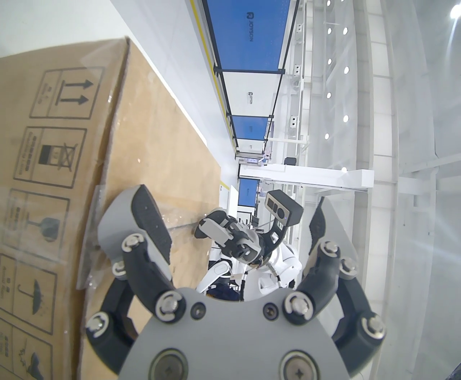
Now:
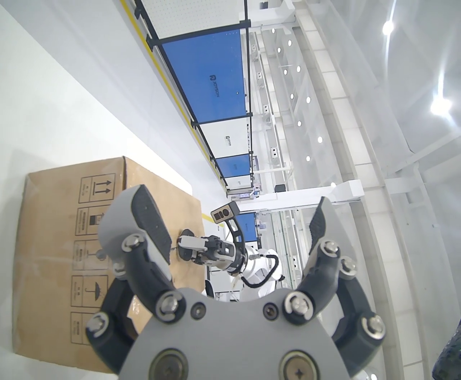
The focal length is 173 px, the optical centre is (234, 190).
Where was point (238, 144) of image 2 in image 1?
[259, 104]
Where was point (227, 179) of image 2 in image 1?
[239, 140]
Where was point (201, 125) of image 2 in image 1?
[224, 72]
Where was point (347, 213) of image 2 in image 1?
[349, 201]
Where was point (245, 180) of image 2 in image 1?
[257, 145]
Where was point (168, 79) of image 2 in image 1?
[196, 7]
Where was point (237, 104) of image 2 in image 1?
[268, 56]
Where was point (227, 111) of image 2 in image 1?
[257, 61]
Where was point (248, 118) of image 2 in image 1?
[279, 75]
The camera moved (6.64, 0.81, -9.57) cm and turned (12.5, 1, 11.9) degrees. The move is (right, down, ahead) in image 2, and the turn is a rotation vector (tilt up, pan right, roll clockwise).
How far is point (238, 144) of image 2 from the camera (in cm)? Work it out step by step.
Match in image 1: (259, 104)
Lens distortion: small
With the camera's turn undone = (259, 104) rotated by (-12.5, -1, -11.9) degrees = (241, 144)
Disparity in x = 241 - 238 = 3 px, too small to triangulate
Depth: about 401.3 cm
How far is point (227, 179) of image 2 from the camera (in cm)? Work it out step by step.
Match in image 1: (239, 140)
Lens distortion: small
With the camera's turn undone = (239, 140) rotated by (-12.5, -1, -11.9) degrees = (230, 179)
Disparity in x = 230 - 227 = 3 px, too small to triangulate
Depth: about 582.1 cm
